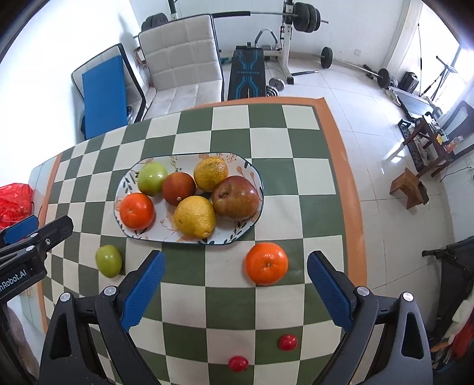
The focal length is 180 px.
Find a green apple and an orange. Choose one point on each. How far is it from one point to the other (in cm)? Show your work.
Green apple: at (150, 179), depth ≈ 27.3 cm
Orange: at (265, 261), depth ≈ 22.9 cm
Difference across the image ≈ 21.1 cm
Depth difference = 27.3 − 22.9 = 4.4 cm
Straight-line distance = √(difference across the image² + depth difference²) = √(21.1² + 4.4²) = 21.6 cm
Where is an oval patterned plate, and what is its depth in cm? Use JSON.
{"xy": [227, 230], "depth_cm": 27.8}
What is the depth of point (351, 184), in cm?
29.7
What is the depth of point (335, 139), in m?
0.331
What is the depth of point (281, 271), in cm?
22.8
